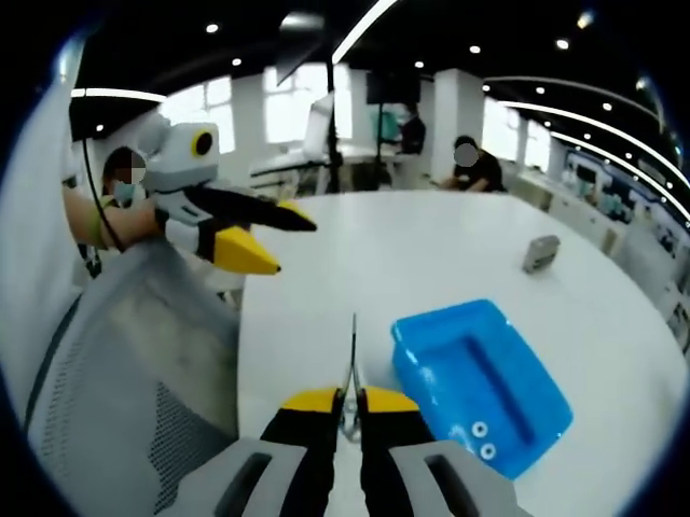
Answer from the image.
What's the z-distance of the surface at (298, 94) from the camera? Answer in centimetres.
roughly 279.0 centimetres
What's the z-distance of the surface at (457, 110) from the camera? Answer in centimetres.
roughly 250.7 centimetres
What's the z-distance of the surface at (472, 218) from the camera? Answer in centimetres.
roughly 57.0 centimetres
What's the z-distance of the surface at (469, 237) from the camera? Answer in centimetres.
roughly 46.3 centimetres
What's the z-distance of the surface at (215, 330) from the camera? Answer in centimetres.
roughly 23.4 centimetres
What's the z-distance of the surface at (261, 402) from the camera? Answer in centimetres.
roughly 18.2 centimetres
